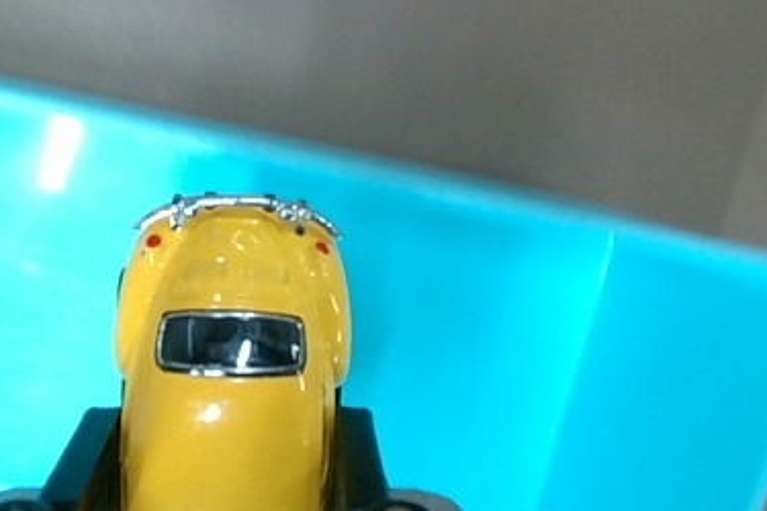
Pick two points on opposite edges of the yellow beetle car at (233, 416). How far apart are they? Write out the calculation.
Actual size ≈ 3.9 cm
Opposite edges: (121, 413), (332, 419)
Size in the image = √((332 - 121)² + (419 - 413)²) = 211 px
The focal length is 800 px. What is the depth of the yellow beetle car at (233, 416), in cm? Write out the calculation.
Depth = focal length × actual size / size in the image = 800 × 3.9 / 211 = 14.8 cm
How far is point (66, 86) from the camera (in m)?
0.290
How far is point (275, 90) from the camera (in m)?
0.296
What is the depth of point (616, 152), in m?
0.308
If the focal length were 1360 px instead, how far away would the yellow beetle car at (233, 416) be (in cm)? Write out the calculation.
Depth = focal length × actual size / size in the image = 1360 × 3.9 / 211 = 25.1 cm
